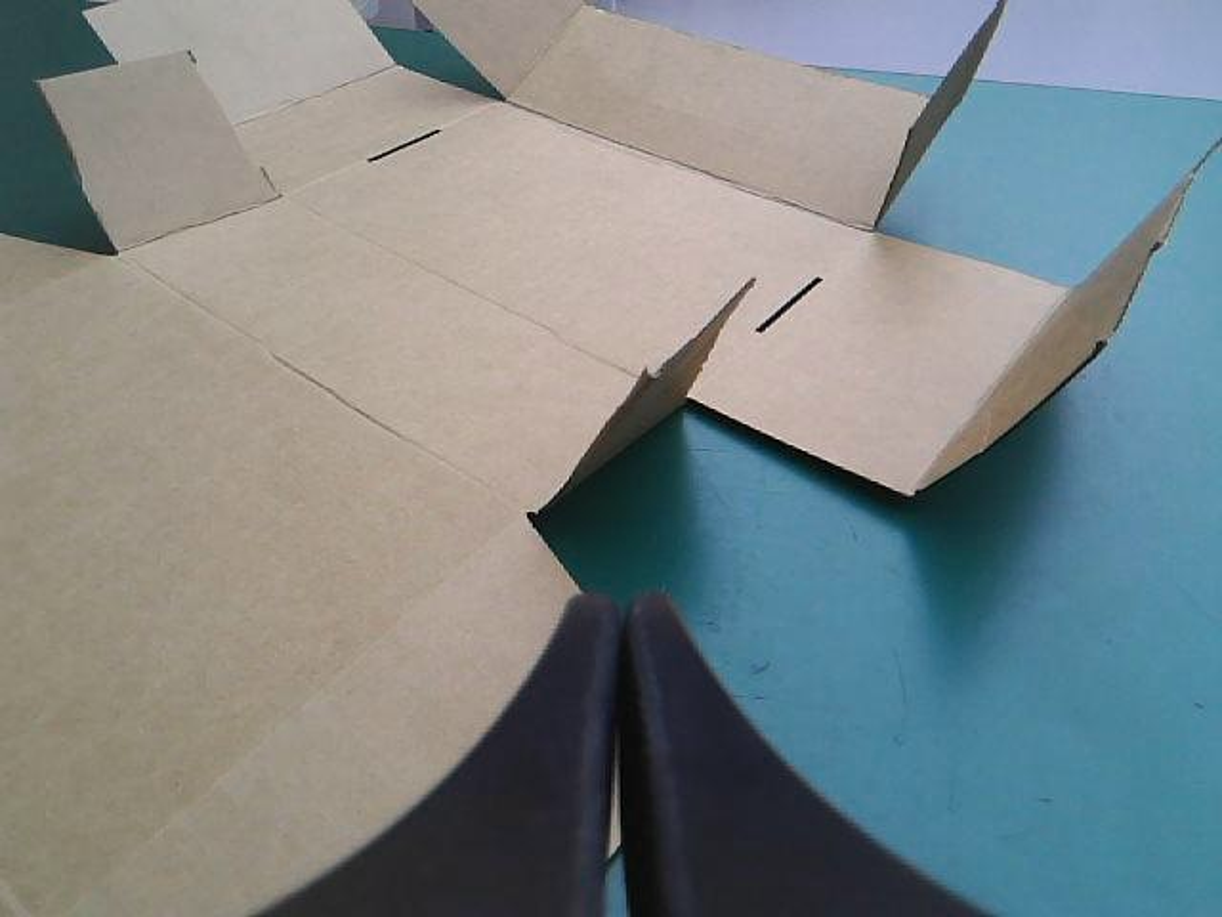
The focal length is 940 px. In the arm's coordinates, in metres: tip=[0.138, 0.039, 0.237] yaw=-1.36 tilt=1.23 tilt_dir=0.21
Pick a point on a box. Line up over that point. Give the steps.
Box: at (480, 251)
Going straight down, the gripper lands: below the image
Offset right in the image ≈ -0.068 m
Offset up in the image ≈ 0.363 m
Image right, in the arm's axes = (cos(yaw), sin(yaw)) = (cos(-1.36), sin(-1.36)) = (0.209, -0.978)
Image up, in the arm's axes = (-sin(yaw), cos(yaw)) = (0.978, 0.209)
Move = offset right × image right + offset up × image up = -0.068 × (0.209, -0.978) + 0.363 × (0.978, 0.209) = (0.341, 0.142) m
Target = tip + move = (0.138, 0.039) + (0.341, 0.142) = (0.479, 0.181) m
Length of the move = √(0.341² + 0.142²) = 0.369 m
Lined up before the move (within 0.02 m)? 0.369 ≥ 0.02, so no
